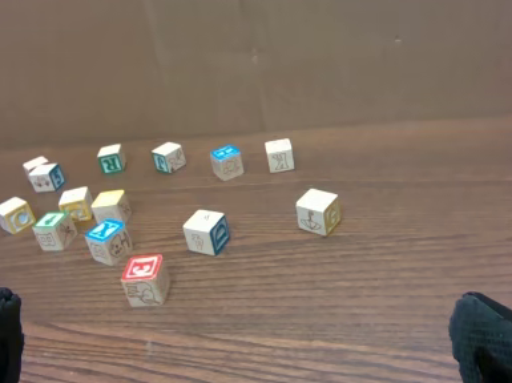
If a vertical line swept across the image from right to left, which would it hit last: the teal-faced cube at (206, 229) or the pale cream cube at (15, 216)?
the pale cream cube
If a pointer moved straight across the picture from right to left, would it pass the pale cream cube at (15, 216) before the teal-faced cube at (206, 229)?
no
